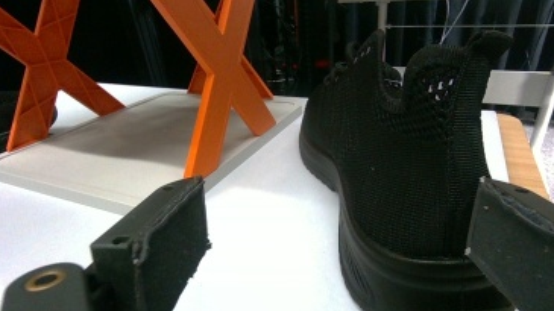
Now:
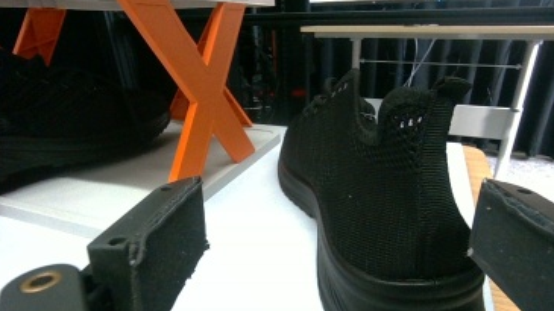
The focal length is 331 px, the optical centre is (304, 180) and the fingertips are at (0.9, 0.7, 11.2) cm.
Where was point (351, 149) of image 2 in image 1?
[374, 118]
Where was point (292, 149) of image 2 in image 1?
[313, 121]
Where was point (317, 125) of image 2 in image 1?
[339, 94]
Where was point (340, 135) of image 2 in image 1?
[363, 104]
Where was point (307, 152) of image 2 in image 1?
[328, 123]
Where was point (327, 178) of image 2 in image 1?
[348, 150]
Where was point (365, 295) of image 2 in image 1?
[388, 272]
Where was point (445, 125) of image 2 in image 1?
[480, 87]
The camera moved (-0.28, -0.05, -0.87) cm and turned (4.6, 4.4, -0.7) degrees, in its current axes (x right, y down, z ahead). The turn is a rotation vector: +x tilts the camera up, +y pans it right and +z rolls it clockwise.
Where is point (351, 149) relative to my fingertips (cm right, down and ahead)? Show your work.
Same point in image 1: (374, 118)
Lens distortion: small
Corrected for the turn = (374, 118) rotated by (-4.6, -4.4, 0.7) degrees = (348, 146)
Disparity in x = 348 − 351 = -3 px, too small to triangulate
Estimated depth ≈ 19.0 cm
Right of the camera = (x − centre x) × depth / focal length = (351 − 304) × 19.0 / 331 = 2.7 cm
Down from the camera = (y − centre y) × depth / focal length = (149 − 180) × 19.0 / 331 = -1.8 cm
Offset = (right, down, depth) − fingertips = (2.7, -1.8, 19.0) − (0.9, 0.7, 11.2) = (1.8, -2.5, 7.8) cm
Would the fingertips close on that exact spot? no
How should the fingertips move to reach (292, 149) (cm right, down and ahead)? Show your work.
Same point in image 1: (313, 121)
Lens distortion: small
Corrected for the turn = (313, 121) rotated by (-4.6, -4.4, 0.7) degrees = (288, 148)
Disparity in x = 288 − 292 = -4 px, too small to triangulate
Estimated depth ≈ 29.2 cm
Right of the camera = (x − centre x) × depth / focal length = (292 − 304) × 29.2 / 331 = -1.1 cm
Down from the camera = (y − centre y) × depth / focal length = (149 − 180) × 29.2 / 331 = -2.7 cm
Offset = (right, down, depth) − fingertips = (-1.1, -2.7, 29.2) − (0.9, 0.7, 11.2) = (-2.0, -3.4, 18.0) cm
Would the fingertips close on that exact spot? no
